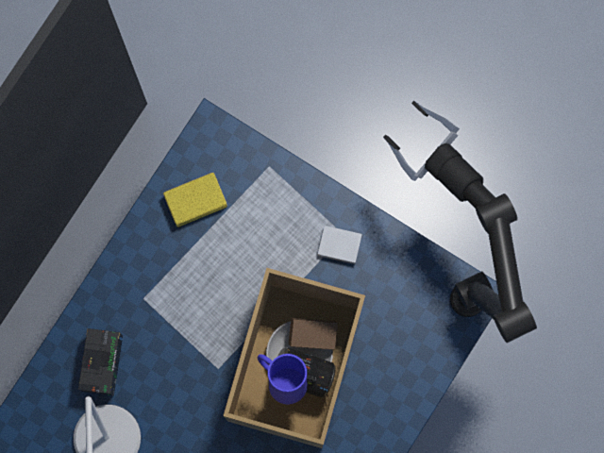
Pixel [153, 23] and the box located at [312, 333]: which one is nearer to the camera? The box located at [312, 333].
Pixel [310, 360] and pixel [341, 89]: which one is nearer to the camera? Pixel [310, 360].
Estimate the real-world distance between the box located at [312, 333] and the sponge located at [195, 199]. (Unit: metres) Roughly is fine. 0.4 m.
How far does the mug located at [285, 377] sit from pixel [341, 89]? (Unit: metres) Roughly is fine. 1.1 m.
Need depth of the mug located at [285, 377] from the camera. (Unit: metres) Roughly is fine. 3.7 m.
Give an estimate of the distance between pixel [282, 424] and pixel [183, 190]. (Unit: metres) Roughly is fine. 0.5 m.
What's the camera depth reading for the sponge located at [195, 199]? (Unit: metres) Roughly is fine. 3.9 m.
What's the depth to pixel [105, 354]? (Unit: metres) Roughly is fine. 3.8 m.
